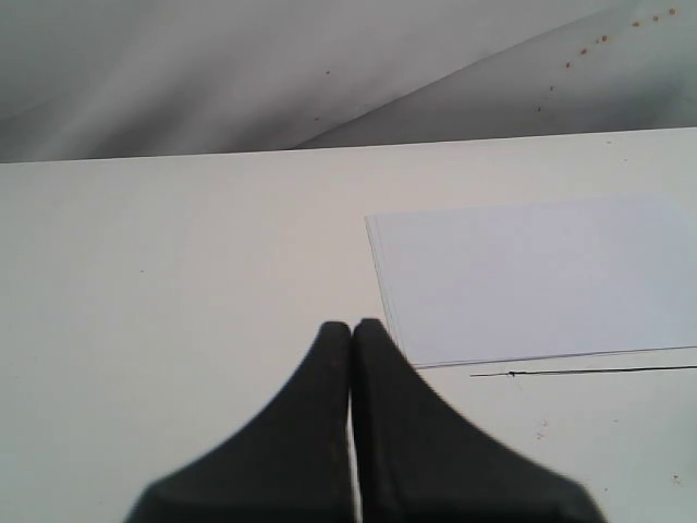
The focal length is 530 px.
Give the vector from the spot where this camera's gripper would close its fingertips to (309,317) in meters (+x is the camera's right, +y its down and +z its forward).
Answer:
(-0.030, 0.030, 0.296)

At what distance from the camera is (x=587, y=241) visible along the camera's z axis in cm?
48.9

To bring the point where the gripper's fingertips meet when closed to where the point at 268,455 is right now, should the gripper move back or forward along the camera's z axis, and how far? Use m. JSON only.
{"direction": "back", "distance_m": 0.055}

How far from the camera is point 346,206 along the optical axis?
55.9 cm

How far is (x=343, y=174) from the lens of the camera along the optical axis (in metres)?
0.620

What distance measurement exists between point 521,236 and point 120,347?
1.159ft

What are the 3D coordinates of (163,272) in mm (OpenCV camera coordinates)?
(-159, 31, 470)

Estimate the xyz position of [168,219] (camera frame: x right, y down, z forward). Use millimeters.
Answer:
(-181, -18, 546)

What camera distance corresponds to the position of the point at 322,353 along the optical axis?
3.89 inches

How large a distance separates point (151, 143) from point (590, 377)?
666 mm

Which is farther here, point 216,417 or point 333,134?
point 333,134

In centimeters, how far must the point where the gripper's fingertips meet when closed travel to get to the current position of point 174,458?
24.3

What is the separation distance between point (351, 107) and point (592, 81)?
0.363 metres

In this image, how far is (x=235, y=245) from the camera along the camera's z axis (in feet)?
1.649

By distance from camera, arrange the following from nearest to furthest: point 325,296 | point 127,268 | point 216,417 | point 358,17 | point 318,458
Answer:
1. point 318,458
2. point 216,417
3. point 325,296
4. point 127,268
5. point 358,17

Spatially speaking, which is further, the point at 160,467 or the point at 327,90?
the point at 327,90

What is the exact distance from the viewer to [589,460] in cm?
30.8

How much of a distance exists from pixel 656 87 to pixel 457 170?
0.426 metres

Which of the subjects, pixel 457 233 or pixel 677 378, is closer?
pixel 677 378

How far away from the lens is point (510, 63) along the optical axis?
30.52 inches

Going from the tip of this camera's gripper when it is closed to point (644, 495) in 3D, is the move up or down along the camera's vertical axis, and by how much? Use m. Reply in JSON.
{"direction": "down", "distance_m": 0.106}

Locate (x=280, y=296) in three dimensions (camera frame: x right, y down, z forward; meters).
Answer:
(-0.054, 0.049, 0.437)

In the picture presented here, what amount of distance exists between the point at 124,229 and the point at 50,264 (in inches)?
2.88

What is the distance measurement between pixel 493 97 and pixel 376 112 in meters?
0.178

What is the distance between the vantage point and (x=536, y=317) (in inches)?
16.03

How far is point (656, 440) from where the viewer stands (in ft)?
1.040

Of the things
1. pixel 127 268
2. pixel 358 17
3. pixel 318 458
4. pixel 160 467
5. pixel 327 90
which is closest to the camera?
pixel 318 458
